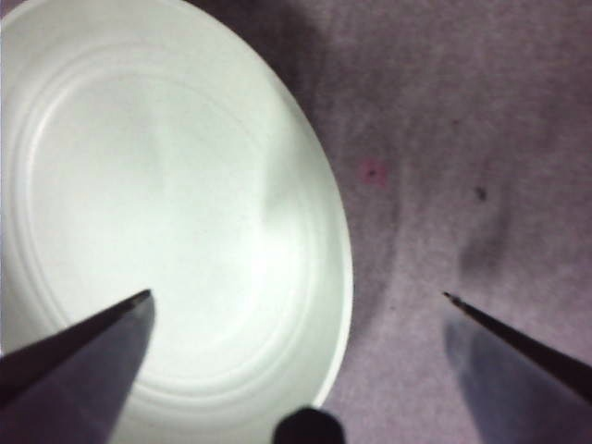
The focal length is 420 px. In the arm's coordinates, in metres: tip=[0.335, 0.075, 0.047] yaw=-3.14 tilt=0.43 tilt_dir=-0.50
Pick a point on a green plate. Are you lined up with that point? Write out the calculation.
Green plate: pixel (167, 213)
Where the gripper would land: (331, 275)
Error right in the image ≈ -0.081 m
Error up in the image ≈ 0.018 m
Image right, in the arm's axes = (cos(yaw), sin(yaw)) = (cos(-3.14), sin(-3.14)) = (-1.000, -0.002)
Image up, in the arm's axes = (-sin(yaw), cos(yaw)) = (0.002, -1.000)
Move = error right * image right + error up * image up = -0.081 * (-1.000, -0.002) + 0.018 * (0.002, -1.000) = (0.081, -0.018) m
Goal = tip + move = (0.335, 0.075) + (0.081, -0.018) = (0.416, 0.057) m
Distance to move = sqrt(0.081^2 + (-0.018)^2) = 0.083 m
Lined up (within 0.02 m)? 0.083 >= 0.02, so no
